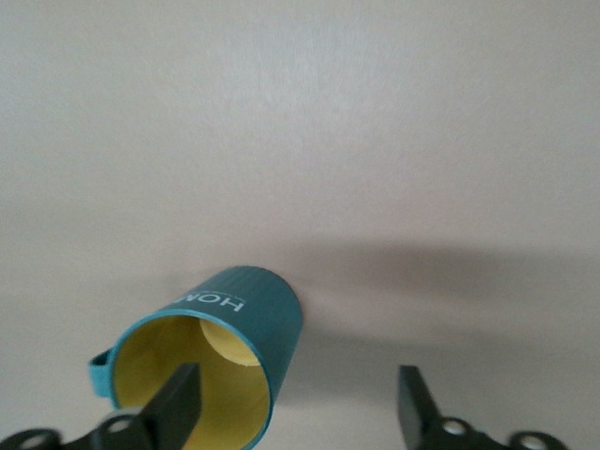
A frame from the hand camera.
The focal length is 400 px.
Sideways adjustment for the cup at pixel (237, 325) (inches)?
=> left by 1.2
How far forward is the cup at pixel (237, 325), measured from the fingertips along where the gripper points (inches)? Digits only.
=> 0.9
